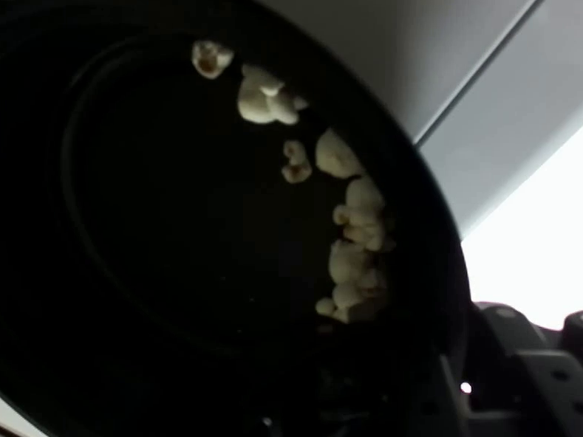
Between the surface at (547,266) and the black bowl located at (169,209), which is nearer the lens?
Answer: the black bowl located at (169,209)
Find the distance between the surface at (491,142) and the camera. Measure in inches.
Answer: approx. 6.7 in
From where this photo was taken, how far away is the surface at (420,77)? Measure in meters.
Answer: approx. 0.163 m
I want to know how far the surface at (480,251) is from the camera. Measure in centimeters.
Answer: approx. 52.0 cm
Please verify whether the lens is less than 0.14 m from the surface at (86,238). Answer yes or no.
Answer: no
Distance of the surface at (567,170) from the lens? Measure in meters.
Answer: approx. 0.463 m
